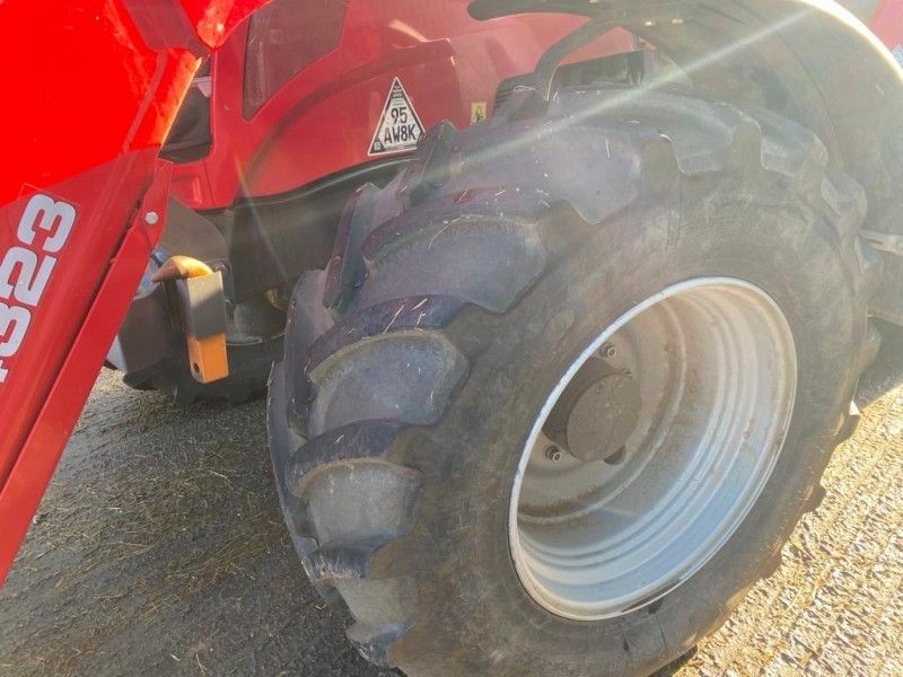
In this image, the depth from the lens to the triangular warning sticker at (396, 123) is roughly 247.1 centimeters.
